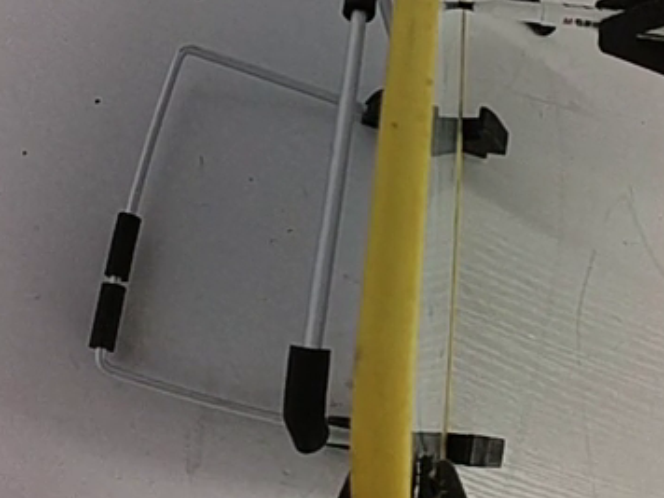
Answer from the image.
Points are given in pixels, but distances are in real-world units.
- dist the spot at pixel (47, 345) to the spot at pixel (237, 6)?
- about 195 millimeters
- dist the spot at pixel (107, 73) to the spot at pixel (295, 297)?
- about 139 millimeters
- dist the spot at pixel (127, 68) to the spot at pixel (49, 146)?
- about 55 millimeters
- depth check: the spot at pixel (107, 73) beyond the spot at pixel (77, 416)? Yes or no?
- yes
- Let me know the depth of the spot at pixel (127, 68).
- about 289 millimeters
- depth from camera for the spot at pixel (237, 6)
- about 317 millimeters
